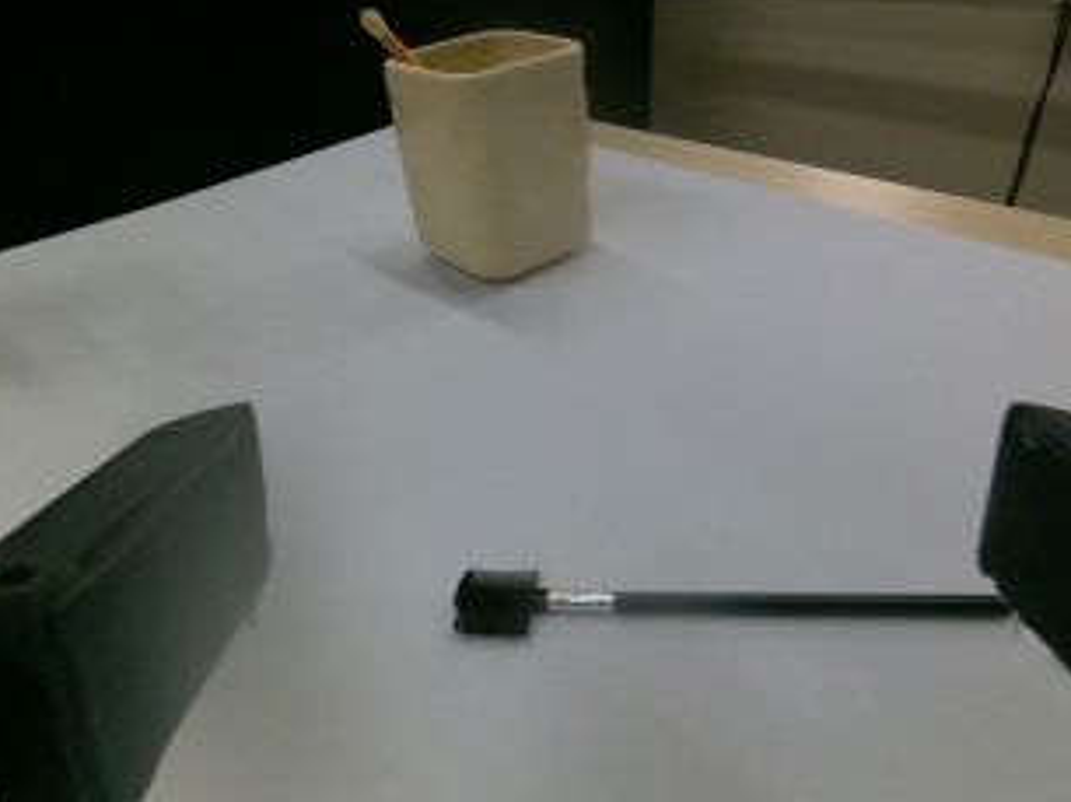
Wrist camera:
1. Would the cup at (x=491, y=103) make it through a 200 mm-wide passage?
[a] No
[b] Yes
b
